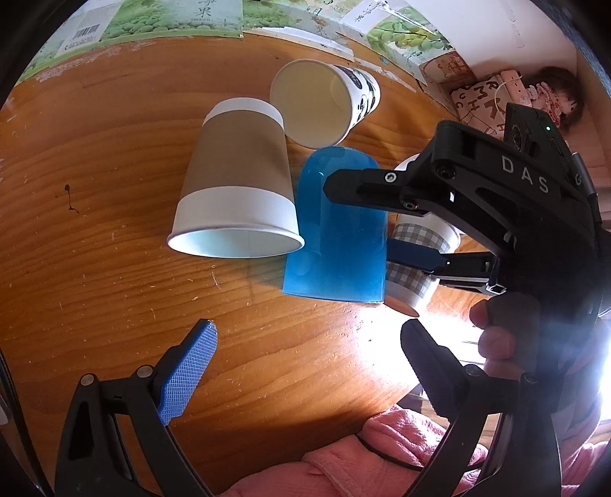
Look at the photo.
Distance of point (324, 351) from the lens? 18.9 centimetres
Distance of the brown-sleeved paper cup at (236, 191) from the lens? 9.1 centimetres
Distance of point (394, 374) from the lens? 24.1 centimetres
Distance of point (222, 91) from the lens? 14.7 centimetres
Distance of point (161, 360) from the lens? 7.1 centimetres
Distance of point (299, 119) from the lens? 15.6 centimetres
